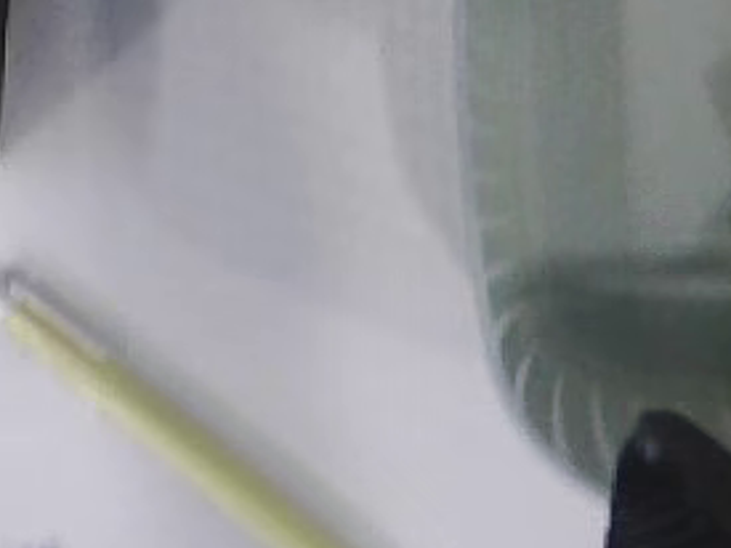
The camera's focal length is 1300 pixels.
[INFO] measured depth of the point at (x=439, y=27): 326 mm
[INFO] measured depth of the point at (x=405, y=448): 326 mm
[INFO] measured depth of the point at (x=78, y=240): 331 mm
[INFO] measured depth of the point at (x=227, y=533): 328 mm
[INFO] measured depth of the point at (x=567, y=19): 322 mm
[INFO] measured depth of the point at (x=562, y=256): 322 mm
